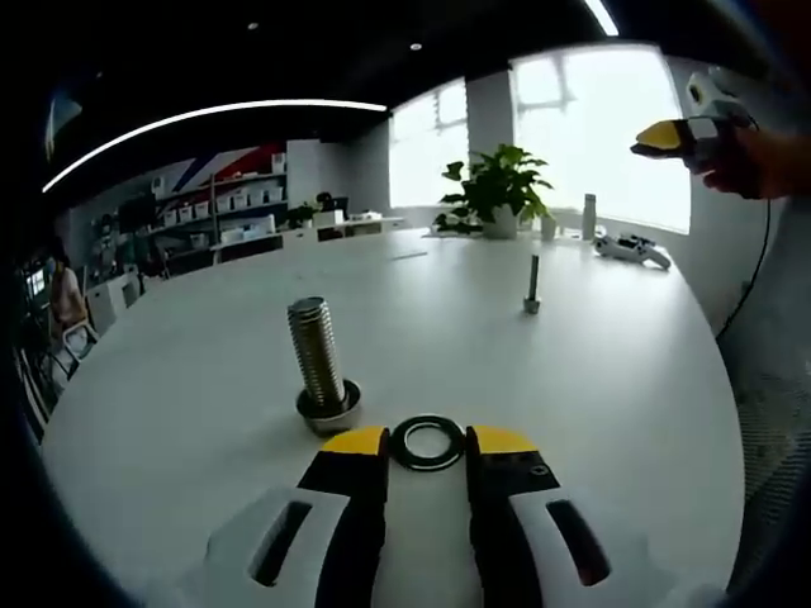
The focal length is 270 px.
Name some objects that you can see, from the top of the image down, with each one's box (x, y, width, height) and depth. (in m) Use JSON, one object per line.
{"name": "green potted plant", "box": [435, 144, 117, 94], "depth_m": 0.775}
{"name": "clear bottle", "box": [582, 194, 15, 48], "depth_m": 0.903}
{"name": "green potted plant", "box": [286, 201, 35, 28], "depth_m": 2.882}
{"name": "white game controller", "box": [593, 234, 79, 36], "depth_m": 0.555}
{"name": "metal bolt", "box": [523, 255, 17, 59], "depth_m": 0.251}
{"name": "metal bolt", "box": [288, 296, 58, 112], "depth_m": 0.101}

